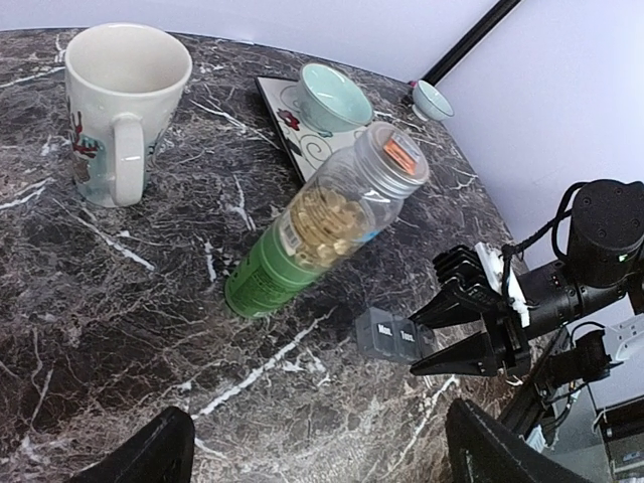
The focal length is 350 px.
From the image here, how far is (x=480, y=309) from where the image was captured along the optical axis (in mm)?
212

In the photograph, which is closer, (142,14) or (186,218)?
(186,218)

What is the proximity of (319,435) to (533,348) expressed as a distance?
0.488 m

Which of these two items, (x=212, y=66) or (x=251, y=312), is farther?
(x=212, y=66)

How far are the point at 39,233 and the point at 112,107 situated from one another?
0.464 ft

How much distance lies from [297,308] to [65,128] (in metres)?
0.305

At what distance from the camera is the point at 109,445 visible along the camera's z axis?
18.8 centimetres

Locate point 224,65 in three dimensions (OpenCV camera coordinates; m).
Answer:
(-0.131, -0.263, 0.457)

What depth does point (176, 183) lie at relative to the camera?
32.4 cm

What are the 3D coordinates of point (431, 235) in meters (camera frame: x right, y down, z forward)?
(0.182, -0.011, 0.513)

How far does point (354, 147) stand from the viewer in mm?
162

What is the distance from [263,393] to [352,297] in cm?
14.9

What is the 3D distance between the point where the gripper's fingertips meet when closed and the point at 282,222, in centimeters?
13.8

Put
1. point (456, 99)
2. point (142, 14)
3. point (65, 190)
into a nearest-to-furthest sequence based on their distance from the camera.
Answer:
point (65, 190), point (142, 14), point (456, 99)

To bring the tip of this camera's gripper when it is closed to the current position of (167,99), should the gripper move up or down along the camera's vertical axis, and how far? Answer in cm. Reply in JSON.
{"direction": "up", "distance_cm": 14.6}

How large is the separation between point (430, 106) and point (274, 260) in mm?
612

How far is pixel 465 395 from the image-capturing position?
39.0 cm

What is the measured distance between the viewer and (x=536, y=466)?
0.051 meters

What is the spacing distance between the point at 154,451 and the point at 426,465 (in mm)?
349

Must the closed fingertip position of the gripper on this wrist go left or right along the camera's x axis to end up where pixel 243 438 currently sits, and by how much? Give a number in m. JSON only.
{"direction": "left", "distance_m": 0.059}

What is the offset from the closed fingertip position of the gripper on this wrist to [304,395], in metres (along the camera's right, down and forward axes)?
(-0.010, 0.082, 0.195)

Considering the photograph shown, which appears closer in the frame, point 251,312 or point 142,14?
point 251,312

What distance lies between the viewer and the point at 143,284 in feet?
0.858

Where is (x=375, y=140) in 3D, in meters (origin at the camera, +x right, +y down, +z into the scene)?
(0.029, -0.048, 0.156)

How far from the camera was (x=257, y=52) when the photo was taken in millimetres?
517

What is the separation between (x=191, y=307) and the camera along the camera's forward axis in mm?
275

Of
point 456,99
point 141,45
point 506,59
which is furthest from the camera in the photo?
point 456,99
